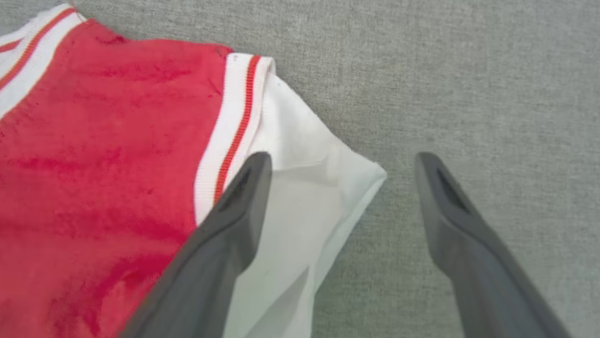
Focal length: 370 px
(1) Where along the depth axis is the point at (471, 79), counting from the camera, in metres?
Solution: 0.164m from the camera.
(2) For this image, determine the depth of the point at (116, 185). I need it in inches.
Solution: Close to 5.6in.
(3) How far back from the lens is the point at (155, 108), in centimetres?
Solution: It's 14.6cm away.
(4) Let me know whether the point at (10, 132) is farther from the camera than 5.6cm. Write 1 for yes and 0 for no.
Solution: 1
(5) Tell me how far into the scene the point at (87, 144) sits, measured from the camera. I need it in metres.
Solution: I'd estimate 0.143m.
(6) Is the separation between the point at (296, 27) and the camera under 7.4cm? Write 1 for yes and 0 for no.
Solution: 0
